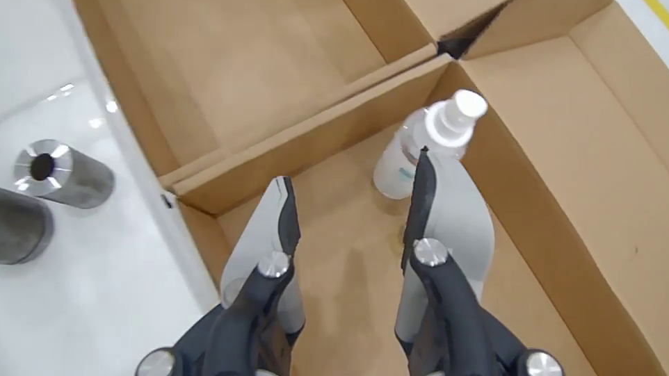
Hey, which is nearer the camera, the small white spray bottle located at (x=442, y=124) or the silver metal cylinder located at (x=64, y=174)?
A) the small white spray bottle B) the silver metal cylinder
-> A
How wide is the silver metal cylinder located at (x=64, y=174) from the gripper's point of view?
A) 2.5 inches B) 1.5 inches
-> B
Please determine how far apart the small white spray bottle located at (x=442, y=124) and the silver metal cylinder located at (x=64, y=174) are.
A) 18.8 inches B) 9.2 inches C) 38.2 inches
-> B
